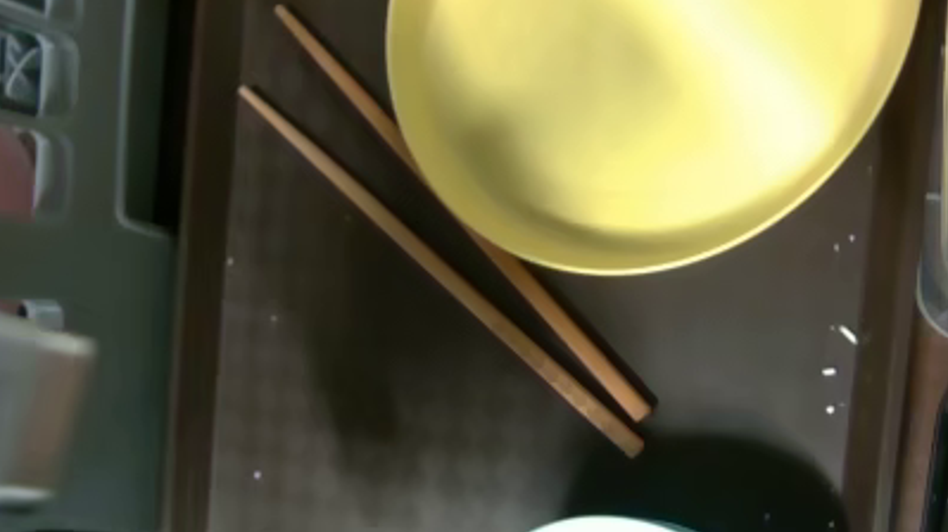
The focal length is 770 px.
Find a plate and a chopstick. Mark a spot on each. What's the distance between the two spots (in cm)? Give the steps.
Plate: at (642, 62), depth ≈ 27.7 cm
Chopstick: at (590, 407), depth ≈ 28.1 cm
Difference across the image ≈ 12.6 cm
Depth difference = 28.1 - 27.7 = 0.4 cm
Straight-line distance = sqrt(difference across the image^2 + depth difference^2) = sqrt(12.6^2 + 0.4^2) = 12.6 cm
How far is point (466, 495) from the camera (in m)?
0.307
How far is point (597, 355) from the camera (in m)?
0.280
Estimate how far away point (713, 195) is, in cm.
26.7
